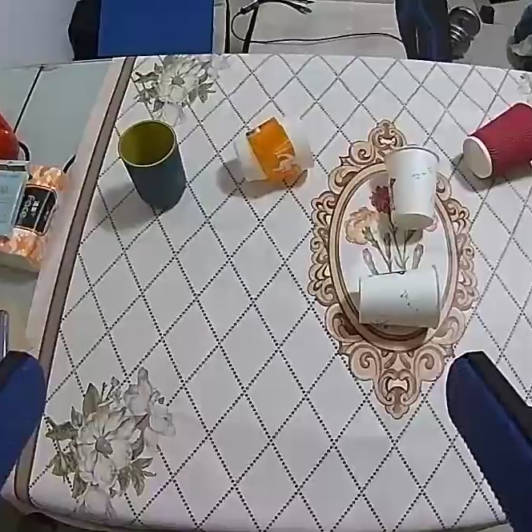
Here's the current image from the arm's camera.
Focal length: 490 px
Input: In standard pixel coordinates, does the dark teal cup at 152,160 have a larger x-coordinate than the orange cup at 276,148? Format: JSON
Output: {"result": "no"}
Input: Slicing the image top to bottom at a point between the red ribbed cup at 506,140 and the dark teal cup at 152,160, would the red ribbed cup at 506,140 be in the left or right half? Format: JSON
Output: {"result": "right"}
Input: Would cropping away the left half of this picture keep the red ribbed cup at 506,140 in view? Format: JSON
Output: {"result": "yes"}
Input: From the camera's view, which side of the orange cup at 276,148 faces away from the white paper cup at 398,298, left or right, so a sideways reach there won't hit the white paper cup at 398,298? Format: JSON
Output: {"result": "left"}
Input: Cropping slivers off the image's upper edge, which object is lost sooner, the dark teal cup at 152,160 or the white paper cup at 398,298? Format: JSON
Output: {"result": "the dark teal cup"}
